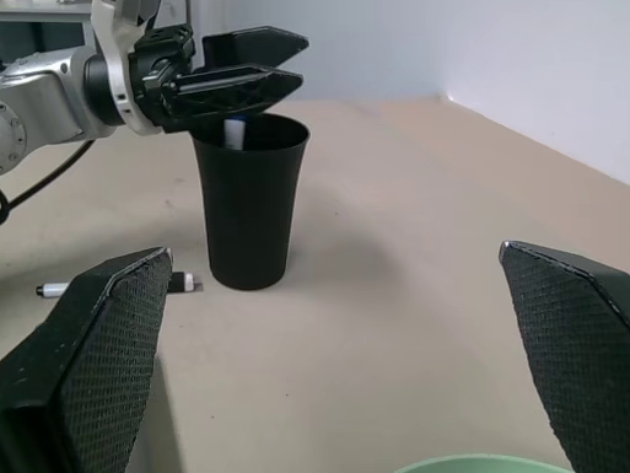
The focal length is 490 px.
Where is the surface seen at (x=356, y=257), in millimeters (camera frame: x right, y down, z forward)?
(34, 18, 413)

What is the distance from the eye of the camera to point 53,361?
5.9cm

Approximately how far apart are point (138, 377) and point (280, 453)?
0.614 ft

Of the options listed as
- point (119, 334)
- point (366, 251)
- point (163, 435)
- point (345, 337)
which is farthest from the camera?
point (366, 251)

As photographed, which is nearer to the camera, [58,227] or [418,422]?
[418,422]

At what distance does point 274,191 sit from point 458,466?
0.192 m

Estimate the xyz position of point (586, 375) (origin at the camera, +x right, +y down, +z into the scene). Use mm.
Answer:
(42, 21, 76)

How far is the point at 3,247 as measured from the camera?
372 mm

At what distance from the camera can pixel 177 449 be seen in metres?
0.240

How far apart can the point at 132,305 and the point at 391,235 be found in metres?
0.385

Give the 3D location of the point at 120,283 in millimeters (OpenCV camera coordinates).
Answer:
(-31, 7, 74)

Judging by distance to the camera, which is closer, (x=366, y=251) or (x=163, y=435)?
(x=163, y=435)

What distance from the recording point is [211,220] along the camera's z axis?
1.108ft

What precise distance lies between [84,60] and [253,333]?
0.209 meters

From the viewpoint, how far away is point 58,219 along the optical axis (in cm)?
41.8

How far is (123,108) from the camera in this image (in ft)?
0.966

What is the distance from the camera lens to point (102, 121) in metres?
0.315

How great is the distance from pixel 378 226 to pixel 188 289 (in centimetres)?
19.5

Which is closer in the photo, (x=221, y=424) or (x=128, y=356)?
(x=128, y=356)

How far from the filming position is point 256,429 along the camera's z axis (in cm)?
25.6

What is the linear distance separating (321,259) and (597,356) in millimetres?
335

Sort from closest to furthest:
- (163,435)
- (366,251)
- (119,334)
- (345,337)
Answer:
(119,334)
(163,435)
(345,337)
(366,251)

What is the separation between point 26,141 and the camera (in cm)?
29.7
